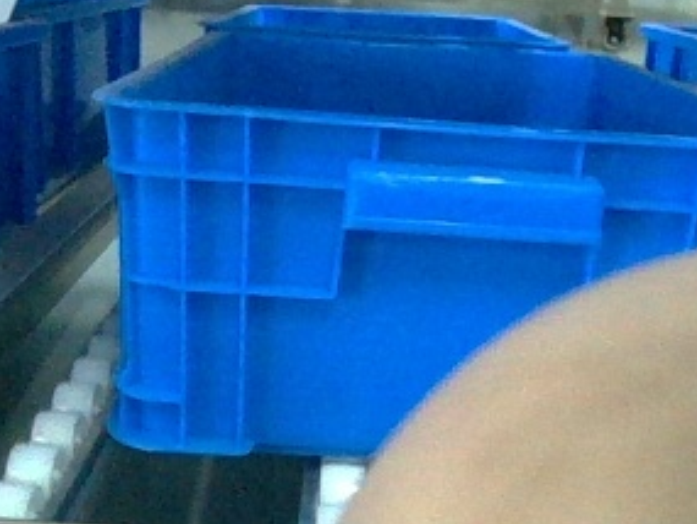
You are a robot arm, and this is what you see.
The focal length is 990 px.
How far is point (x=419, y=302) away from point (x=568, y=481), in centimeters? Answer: 35.1 centimeters
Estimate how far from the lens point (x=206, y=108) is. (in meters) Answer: 0.404 meters
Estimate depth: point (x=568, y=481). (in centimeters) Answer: 7.0 centimeters
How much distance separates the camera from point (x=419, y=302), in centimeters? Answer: 42.1 centimeters
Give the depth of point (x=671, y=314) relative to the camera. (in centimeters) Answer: 7.9 centimeters
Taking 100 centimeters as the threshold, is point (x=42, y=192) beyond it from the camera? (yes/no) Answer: No
